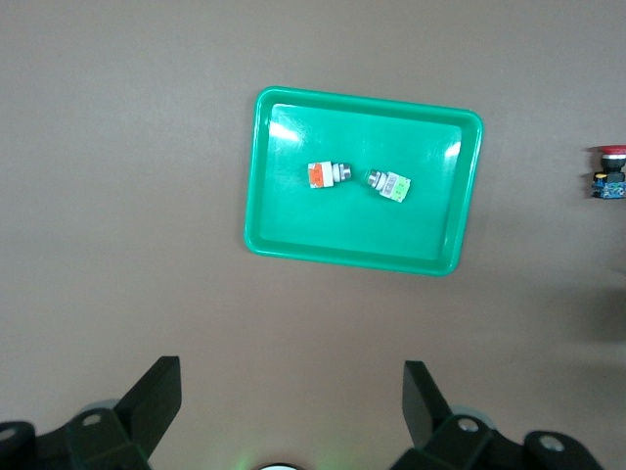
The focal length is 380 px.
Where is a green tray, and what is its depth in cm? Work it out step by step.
Location: (342, 224)
Opposite edges: (251, 168), (469, 195)
Span in the image = √((469 − 251)² + (195 − 168)²) = 220 px
True span ≈ 33.6 cm
Depth = focal length × true span / span in the image = 380 × 33.6 / 220 = 58.0 cm
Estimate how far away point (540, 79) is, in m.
0.563
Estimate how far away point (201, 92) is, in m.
0.574
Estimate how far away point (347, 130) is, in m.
0.581
